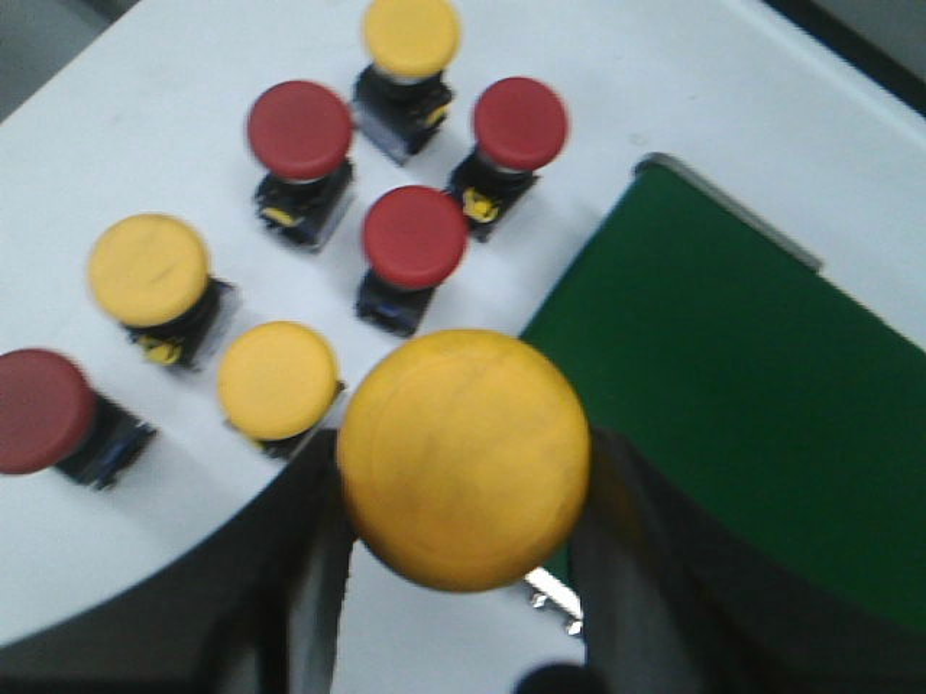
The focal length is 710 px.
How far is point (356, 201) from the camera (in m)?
0.33
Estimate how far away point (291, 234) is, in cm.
30.6
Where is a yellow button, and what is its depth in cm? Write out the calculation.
Location: (465, 444)
Endpoints: (463, 330), (463, 590)
Span in pixels = 590 - 330 = 260 px
Physical span ≈ 3.9 cm
Distance = focal length × physical span / span in pixels = 710 × 3.9 / 260 = 10.7 cm
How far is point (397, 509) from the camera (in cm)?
10.5
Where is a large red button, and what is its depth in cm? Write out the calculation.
Location: (415, 230)
Endpoints: (363, 237), (466, 237)
Span in pixels = 466 - 363 = 103 px
Physical span ≈ 3.6 cm
Distance = focal length × physical span / span in pixels = 710 × 3.6 / 103 = 24.8 cm
